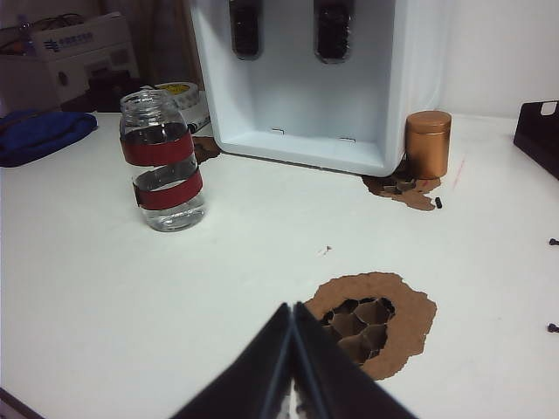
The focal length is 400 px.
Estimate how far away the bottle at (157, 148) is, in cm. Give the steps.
Physical size ≈ 13.5 cm
Opposite edges: (142, 91), (180, 229)
Size in the image = √((180 - 142)² + (229 - 91)²) = 143 px
Distance from the camera = focal length · physical size / size in the image = 400 · 13.5 / 143 = 37.8 cm
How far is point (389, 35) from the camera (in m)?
0.39
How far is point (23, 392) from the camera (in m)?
0.26
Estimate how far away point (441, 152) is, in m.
0.44
